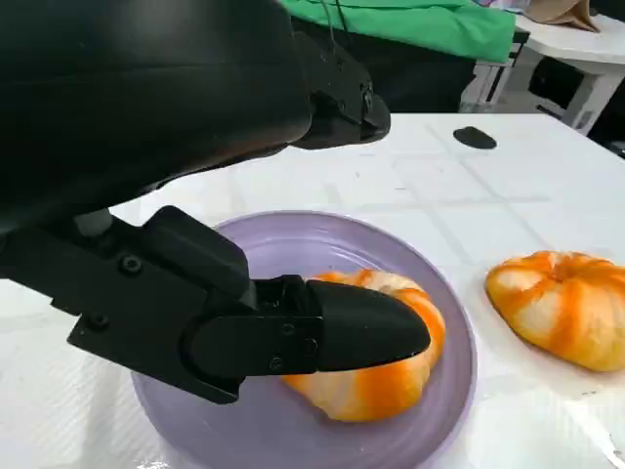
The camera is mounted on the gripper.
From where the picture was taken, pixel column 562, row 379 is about 9.8 in away.
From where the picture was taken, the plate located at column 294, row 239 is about 12.0 in away.
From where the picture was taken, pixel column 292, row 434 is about 7.9 in away.
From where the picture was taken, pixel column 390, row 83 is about 28.0 in away.
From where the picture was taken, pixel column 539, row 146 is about 21.1 in away.
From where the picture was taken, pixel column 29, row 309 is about 9.7 in away.
